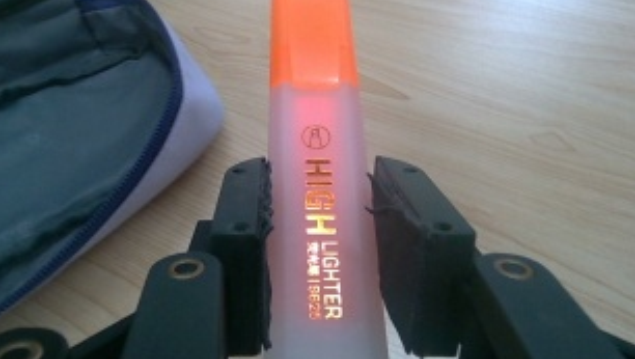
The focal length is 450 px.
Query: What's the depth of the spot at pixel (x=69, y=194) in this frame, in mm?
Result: 193 mm
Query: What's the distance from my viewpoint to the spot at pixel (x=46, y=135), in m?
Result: 0.211 m
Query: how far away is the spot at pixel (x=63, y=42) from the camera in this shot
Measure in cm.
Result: 23.2 cm
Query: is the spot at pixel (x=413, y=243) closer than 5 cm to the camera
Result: no
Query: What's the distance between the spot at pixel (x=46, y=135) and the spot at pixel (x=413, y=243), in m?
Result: 0.203 m
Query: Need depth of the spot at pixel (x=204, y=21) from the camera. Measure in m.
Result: 0.268 m
